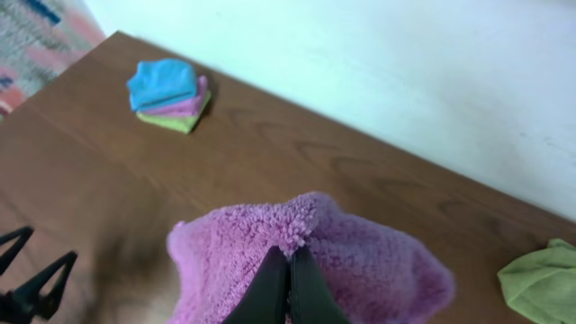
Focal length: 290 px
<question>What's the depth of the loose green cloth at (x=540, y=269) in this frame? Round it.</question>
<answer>The camera is 51 centimeters from the loose green cloth at (x=540, y=269).</answer>
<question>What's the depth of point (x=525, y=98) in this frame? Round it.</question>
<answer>The camera is 47 centimeters from point (x=525, y=98).</answer>
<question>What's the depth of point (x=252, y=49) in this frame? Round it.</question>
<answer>The camera is 73 centimeters from point (x=252, y=49).</answer>
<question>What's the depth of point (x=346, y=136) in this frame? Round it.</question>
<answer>The camera is 70 centimeters from point (x=346, y=136).</answer>
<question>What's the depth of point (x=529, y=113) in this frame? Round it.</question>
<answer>The camera is 49 centimeters from point (x=529, y=113).</answer>
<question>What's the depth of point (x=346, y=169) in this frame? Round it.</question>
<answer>The camera is 65 centimeters from point (x=346, y=169).</answer>
